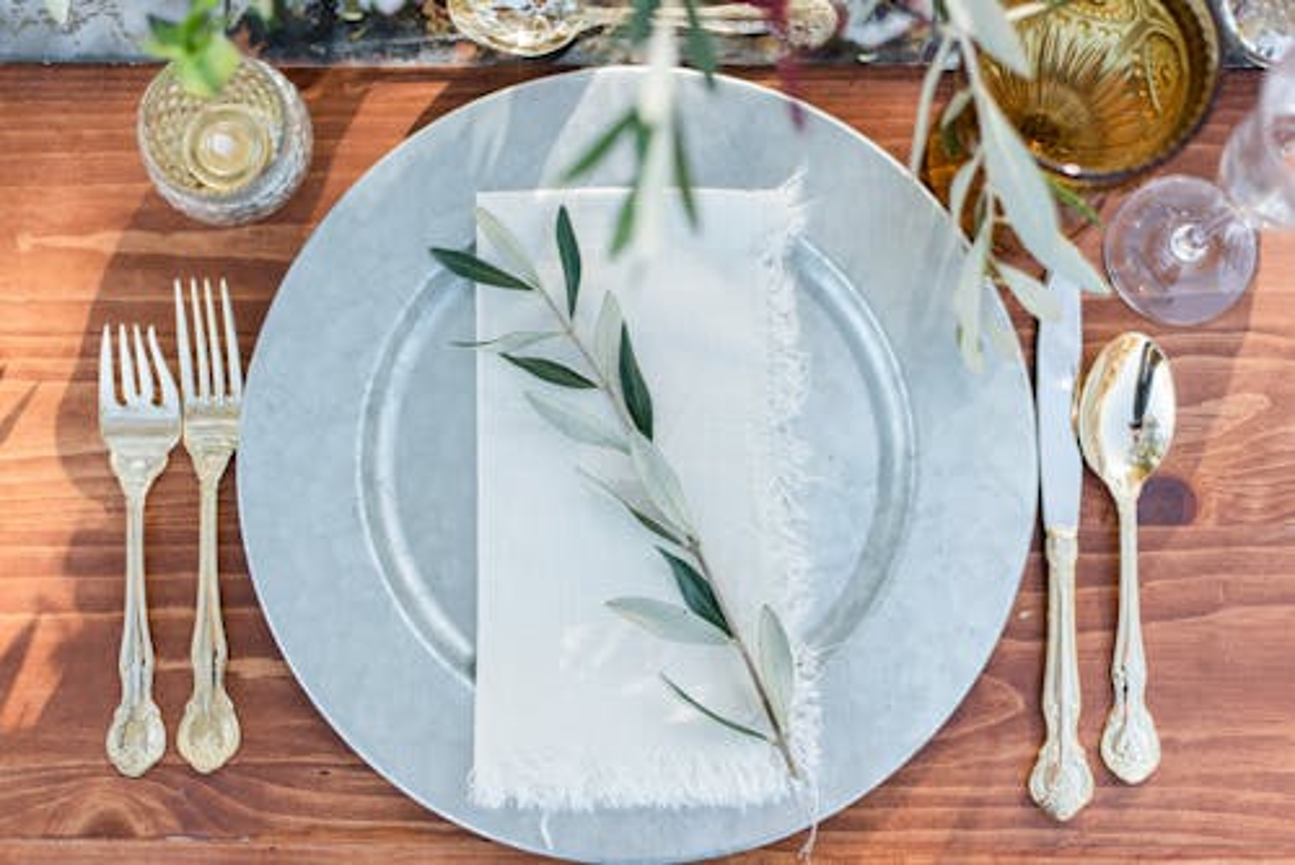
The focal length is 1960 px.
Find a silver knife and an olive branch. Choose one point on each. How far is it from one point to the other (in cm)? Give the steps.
Silver knife: pixel (1063, 550), depth ≈ 80.7 cm
Olive branch: pixel (641, 457), depth ≈ 78.0 cm
Gap across the image ≈ 17.8 cm
Depth gap = 80.7 - 78.0 = 2.7 cm
Straight-line distance = √(gap across the image² + depth gap²) = √(17.8² + 2.7²) = 18.0 cm
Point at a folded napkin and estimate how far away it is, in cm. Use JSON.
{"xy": [596, 552], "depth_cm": 79.7}
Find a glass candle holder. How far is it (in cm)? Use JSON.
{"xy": [226, 143], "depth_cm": 81.7}
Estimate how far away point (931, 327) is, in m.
0.805
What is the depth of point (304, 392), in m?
0.801
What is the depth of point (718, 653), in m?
0.791
